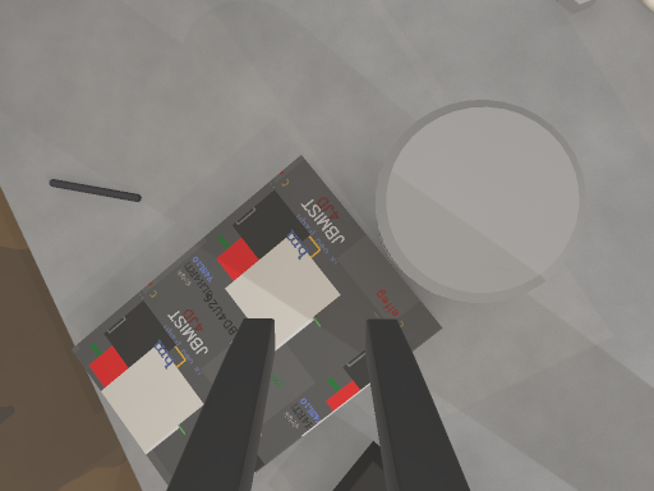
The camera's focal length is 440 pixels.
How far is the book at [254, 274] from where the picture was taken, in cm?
26.0 centimeters
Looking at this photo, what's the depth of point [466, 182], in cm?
15.5 centimeters
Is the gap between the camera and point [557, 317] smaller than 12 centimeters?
no
